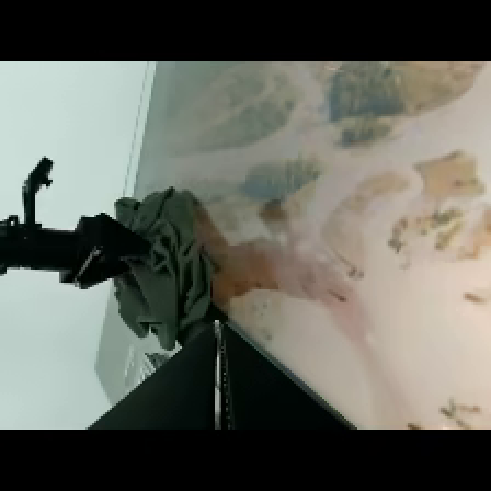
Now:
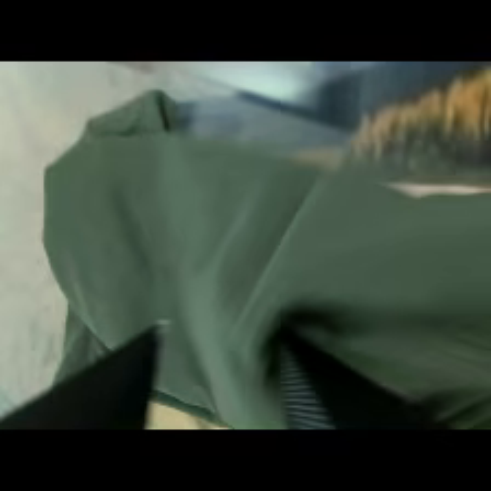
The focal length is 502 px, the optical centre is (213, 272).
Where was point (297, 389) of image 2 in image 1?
on the gripper
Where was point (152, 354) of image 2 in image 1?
on the gripper
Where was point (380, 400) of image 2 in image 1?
on the gripper
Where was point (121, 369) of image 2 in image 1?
on the gripper
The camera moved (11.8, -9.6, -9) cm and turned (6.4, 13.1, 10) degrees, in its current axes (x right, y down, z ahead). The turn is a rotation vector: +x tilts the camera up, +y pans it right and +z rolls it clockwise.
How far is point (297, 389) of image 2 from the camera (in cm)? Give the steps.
Match in image 1: it moves with the camera, so can't triangulate
Depth ≈ 16.6 cm
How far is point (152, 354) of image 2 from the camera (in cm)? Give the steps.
Match in image 1: it moves with the camera, so can't triangulate
Depth ≈ 18.2 cm
